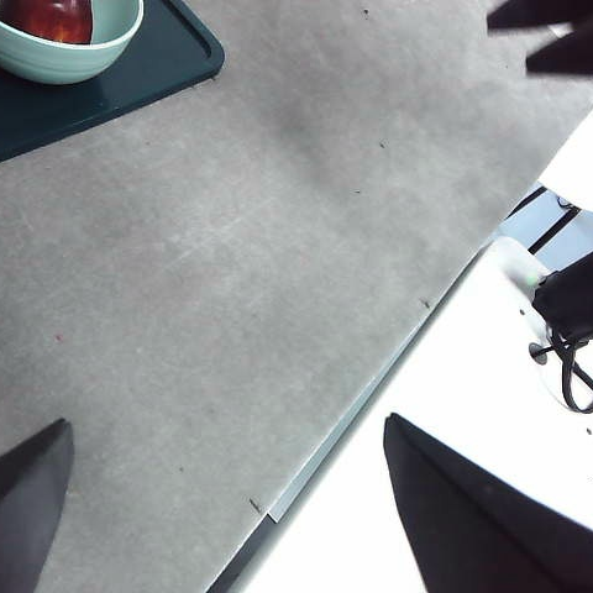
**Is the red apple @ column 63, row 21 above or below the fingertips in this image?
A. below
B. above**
B.

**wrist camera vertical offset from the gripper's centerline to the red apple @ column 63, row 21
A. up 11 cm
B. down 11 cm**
A.

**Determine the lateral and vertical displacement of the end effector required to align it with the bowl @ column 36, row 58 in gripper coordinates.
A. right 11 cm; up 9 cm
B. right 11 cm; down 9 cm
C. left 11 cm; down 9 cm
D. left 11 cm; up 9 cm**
D.

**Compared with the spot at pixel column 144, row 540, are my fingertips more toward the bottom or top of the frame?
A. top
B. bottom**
A.

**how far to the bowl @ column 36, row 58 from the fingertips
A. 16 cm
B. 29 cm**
B.

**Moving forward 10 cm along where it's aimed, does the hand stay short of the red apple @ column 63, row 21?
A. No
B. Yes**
B.

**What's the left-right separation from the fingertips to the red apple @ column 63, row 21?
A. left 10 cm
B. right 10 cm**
A.

